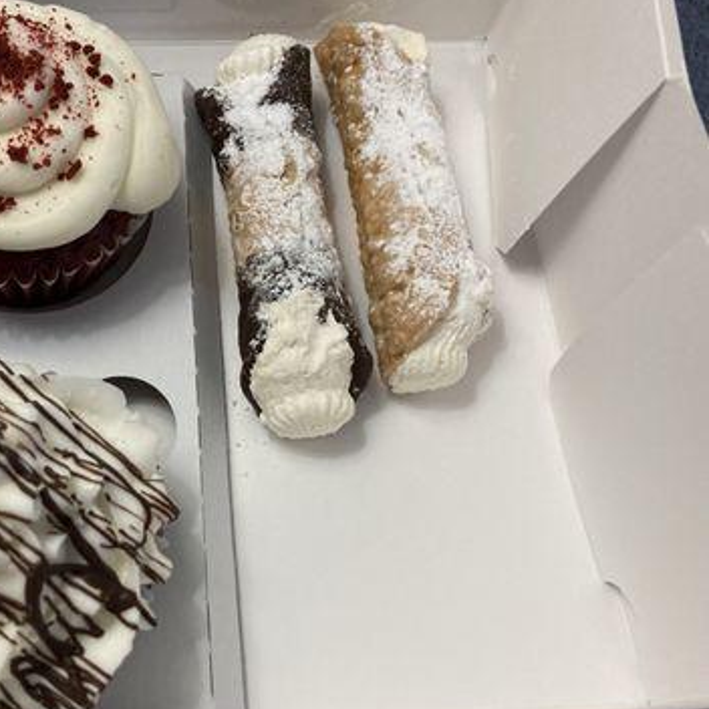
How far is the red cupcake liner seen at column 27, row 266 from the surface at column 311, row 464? Roughly 9.1 cm.
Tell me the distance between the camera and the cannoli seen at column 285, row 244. About 41.7 cm.
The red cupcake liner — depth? Maybe 39.9 cm.
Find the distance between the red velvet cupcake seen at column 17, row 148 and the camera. Estimated at 37.7 cm.
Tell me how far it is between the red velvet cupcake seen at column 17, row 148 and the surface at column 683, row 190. It's about 15.6 cm.
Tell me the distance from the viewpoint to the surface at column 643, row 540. It's about 40.1 cm away.
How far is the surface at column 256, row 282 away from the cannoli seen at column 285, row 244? roughly 1.2 cm
